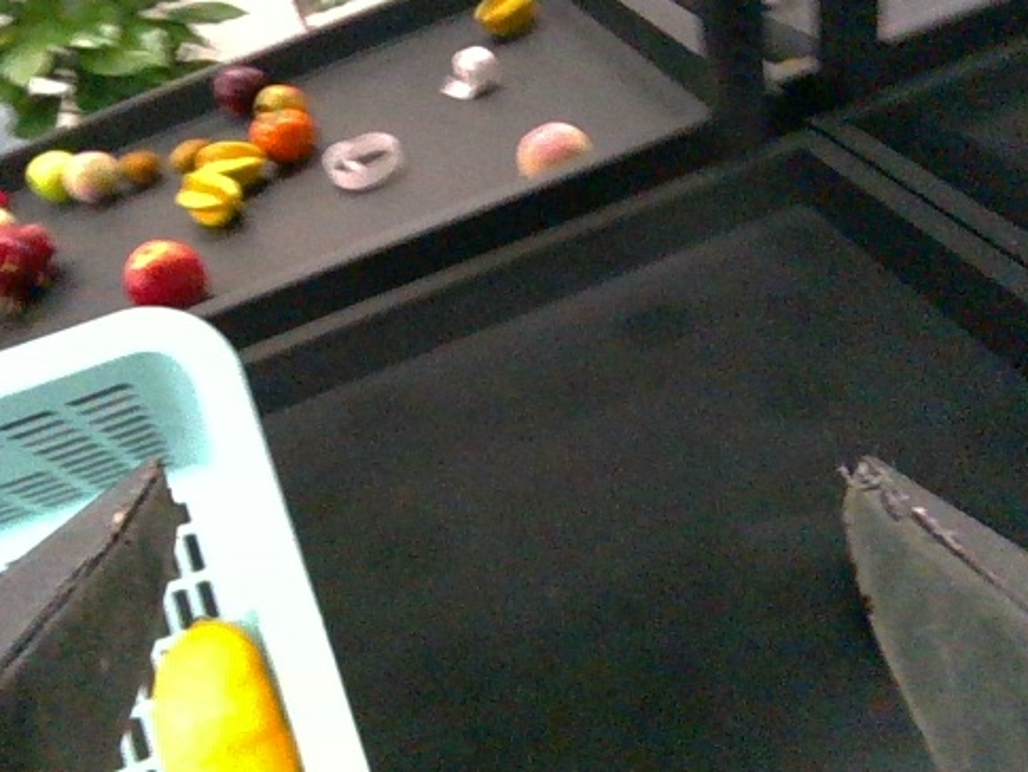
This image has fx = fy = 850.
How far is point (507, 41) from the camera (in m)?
1.299
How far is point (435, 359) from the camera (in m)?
0.810
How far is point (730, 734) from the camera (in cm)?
49.1
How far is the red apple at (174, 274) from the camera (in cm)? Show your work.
Actual size ≈ 9.1 cm
Endpoints: (123, 274), (204, 274)
Apparent size = 204 − 123 = 81 px
Depth = focal length × actual size / apparent size = 850 × 9.1 / 81 = 95.5 cm
